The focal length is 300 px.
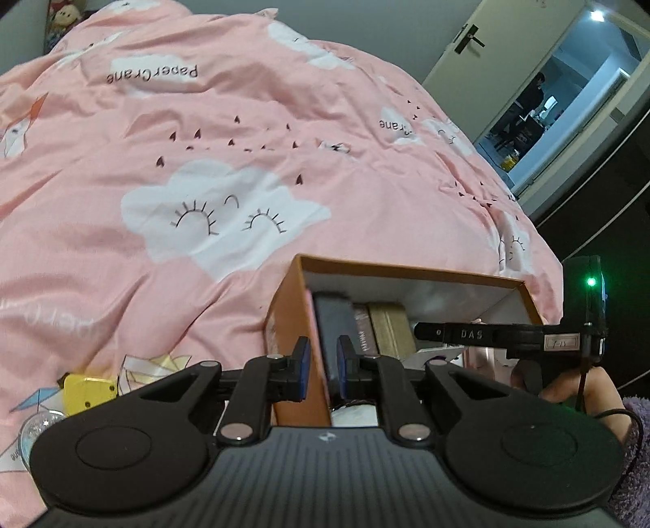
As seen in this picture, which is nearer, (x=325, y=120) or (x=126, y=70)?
(x=126, y=70)

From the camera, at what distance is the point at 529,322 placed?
0.312m

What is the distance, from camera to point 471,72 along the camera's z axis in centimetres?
165.1

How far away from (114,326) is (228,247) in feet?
0.490

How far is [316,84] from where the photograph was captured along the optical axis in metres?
0.531

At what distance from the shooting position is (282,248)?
323 mm

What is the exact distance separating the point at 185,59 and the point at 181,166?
0.986 feet

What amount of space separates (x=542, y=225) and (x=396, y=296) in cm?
204.8

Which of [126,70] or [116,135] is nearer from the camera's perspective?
[116,135]

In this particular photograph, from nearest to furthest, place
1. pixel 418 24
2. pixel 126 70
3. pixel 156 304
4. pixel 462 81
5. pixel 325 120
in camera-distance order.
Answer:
pixel 156 304, pixel 126 70, pixel 325 120, pixel 418 24, pixel 462 81

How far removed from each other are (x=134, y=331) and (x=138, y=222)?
0.116 m

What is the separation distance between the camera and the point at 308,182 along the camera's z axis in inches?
16.56

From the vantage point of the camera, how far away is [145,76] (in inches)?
14.96

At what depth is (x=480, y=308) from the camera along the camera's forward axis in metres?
0.363

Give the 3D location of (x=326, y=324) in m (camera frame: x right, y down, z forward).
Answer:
(-0.001, 0.042, 0.231)

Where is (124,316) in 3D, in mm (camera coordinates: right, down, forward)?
(-187, 43, 232)

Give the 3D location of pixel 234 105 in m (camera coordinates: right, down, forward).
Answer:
(-0.163, -0.290, 0.459)

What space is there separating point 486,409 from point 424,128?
2.980ft

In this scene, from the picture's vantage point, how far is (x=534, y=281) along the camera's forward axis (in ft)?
1.535

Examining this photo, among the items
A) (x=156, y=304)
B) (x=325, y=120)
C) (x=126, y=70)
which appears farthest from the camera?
(x=325, y=120)

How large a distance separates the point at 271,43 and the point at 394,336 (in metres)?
0.598

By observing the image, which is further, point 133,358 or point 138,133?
point 138,133

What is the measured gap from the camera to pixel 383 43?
1.536 meters
